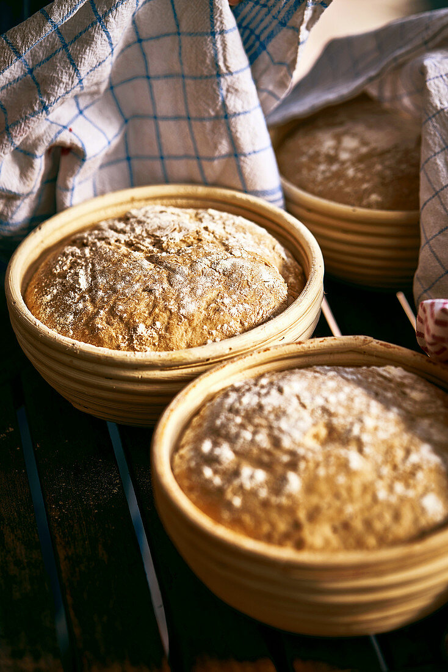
### Which is nearest the camera out of pixel (354, 108) and the crusty bread loaf near (163, 280)? Answer in a sentence.
Of pixel (354, 108) and the crusty bread loaf near (163, 280), nearest the camera position is the crusty bread loaf near (163, 280).

### How long would a straight line from the round rattan proofing basket near (151, 370) to the crusty bread loaf near (163, 280) be? Give it in centimeters. Answer in a sentence.
The distance of the round rattan proofing basket near (151, 370) from the crusty bread loaf near (163, 280) is about 8 cm.

### At what distance from the camera does the round rattan proofing basket near (151, 370) appear? Give it in centimeters. Answer in a sentence.
From the lens, the round rattan proofing basket near (151, 370) is about 50 cm away.

### How far from pixel (354, 108) is pixel (127, 551)? Give it in centimeters. Answer in a sentence.
As the crow flies, pixel (127, 551) to pixel (354, 108) is 48 cm.

